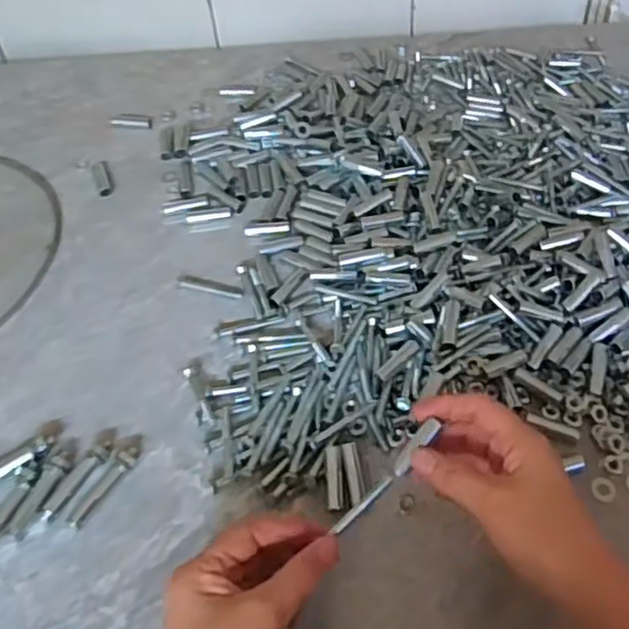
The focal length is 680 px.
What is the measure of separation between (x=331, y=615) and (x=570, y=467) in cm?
18.0

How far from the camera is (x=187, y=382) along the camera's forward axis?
54.8 centimetres

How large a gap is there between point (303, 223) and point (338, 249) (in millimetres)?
50

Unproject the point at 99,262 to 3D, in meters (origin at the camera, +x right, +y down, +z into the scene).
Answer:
(-0.179, -0.053, 0.626)

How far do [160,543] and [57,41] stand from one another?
1208 mm

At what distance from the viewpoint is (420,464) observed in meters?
0.424

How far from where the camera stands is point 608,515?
0.469 meters

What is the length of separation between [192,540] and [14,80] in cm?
57.9

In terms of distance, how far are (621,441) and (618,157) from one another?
1.000 feet

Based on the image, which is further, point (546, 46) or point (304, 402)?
point (546, 46)

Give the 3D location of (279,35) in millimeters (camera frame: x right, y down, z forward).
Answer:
(-71, -601, 1398)

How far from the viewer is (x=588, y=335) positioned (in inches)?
20.66

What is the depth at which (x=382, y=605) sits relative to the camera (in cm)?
45.4

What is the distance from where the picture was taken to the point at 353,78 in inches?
29.40

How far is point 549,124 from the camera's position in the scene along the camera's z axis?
0.661 m

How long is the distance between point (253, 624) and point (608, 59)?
0.733 metres

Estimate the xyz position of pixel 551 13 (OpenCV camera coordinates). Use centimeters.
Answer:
(55.6, -70.8, 144.5)

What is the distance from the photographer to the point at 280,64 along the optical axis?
789 millimetres

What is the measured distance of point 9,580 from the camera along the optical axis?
485 millimetres

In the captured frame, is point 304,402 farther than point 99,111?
No
